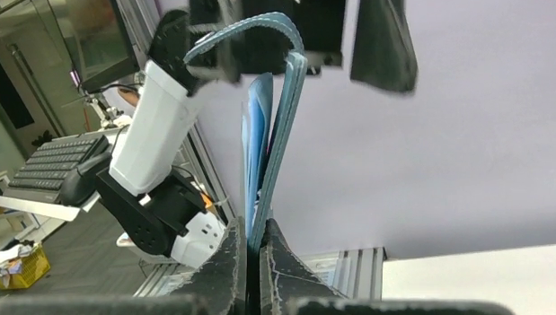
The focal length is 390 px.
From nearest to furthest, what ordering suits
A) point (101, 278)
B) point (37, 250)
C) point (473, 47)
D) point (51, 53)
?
point (473, 47) → point (101, 278) → point (37, 250) → point (51, 53)

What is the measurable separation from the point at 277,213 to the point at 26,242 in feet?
10.701

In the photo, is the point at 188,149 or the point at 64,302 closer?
the point at 64,302

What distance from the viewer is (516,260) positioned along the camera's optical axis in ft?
2.082

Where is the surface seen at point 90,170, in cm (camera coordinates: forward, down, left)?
(56.5, 2.0, 28.0)

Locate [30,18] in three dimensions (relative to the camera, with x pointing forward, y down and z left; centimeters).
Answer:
(416.3, -151.4, 269.6)

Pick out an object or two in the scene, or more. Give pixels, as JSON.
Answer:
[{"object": "thin holder", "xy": [275, 145]}]

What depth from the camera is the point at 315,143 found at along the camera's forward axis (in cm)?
72.2

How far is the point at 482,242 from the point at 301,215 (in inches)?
13.31

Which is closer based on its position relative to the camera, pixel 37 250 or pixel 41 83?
pixel 37 250

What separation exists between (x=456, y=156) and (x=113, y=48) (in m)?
0.581

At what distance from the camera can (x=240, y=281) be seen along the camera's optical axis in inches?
3.35

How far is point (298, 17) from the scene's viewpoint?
243mm

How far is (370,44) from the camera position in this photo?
0.214 meters

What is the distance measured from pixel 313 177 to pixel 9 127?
4933 mm

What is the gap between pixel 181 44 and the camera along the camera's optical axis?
337mm

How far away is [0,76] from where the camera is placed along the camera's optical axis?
14.162ft

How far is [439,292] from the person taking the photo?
628 mm
